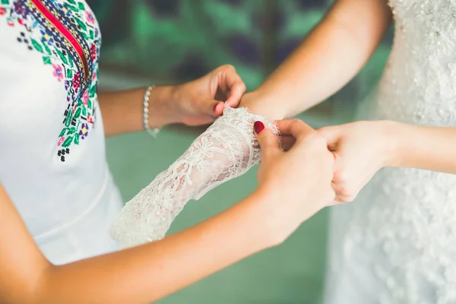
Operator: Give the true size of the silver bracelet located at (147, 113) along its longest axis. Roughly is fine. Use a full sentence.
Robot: In the real world, the longest dimension of the silver bracelet located at (147, 113) is about 66 mm.
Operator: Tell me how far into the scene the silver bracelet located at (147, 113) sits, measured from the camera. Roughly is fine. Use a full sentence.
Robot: Relative to the camera, the silver bracelet located at (147, 113) sits at a depth of 972 mm.
